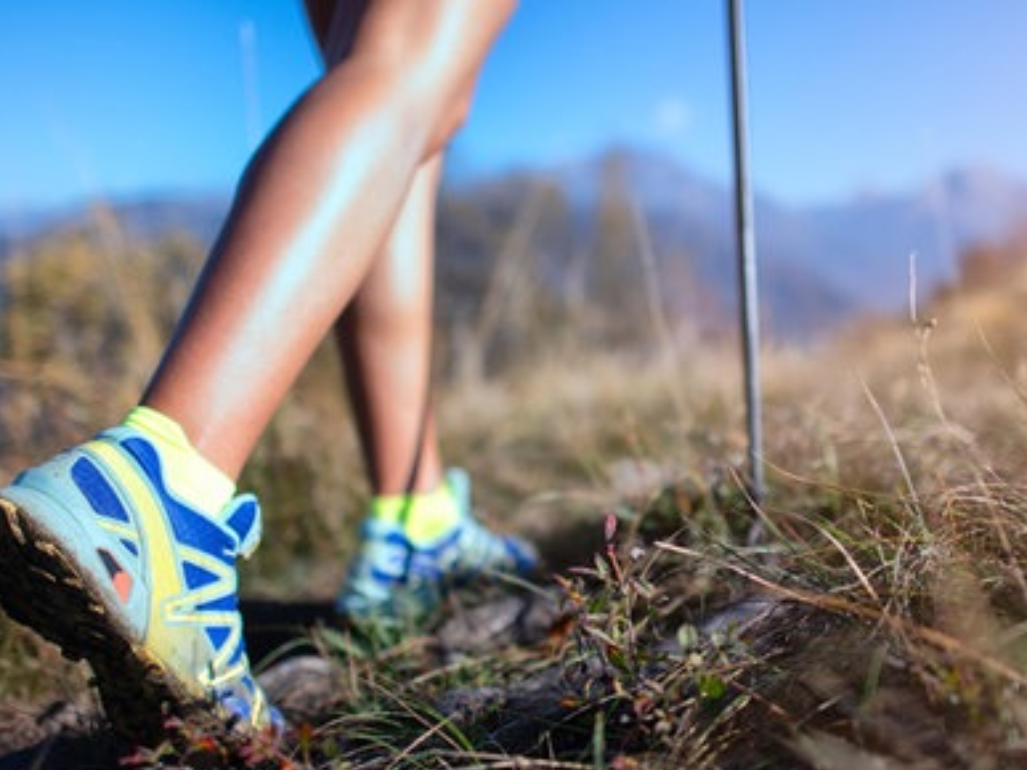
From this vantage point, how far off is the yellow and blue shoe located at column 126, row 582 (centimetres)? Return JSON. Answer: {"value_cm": 86.1}
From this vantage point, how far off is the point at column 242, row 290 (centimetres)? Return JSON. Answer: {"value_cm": 93.5}
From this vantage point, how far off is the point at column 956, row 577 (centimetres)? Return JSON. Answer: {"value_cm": 80.5}
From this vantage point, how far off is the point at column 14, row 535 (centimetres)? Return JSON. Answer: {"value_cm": 82.0}
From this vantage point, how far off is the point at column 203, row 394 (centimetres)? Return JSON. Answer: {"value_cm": 92.5}
